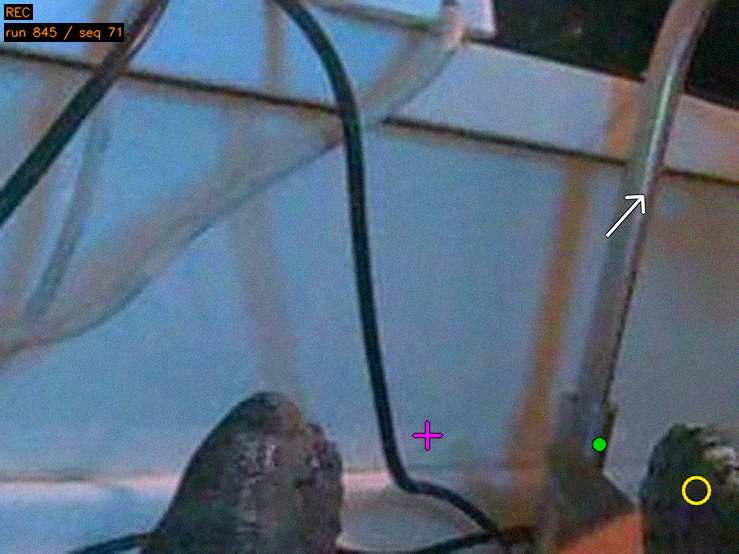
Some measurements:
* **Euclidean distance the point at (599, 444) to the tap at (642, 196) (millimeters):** 113
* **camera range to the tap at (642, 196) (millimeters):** 485
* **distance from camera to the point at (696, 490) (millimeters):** 86
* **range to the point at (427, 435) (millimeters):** 529
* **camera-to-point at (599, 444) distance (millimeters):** 501
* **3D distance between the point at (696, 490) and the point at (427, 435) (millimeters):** 447
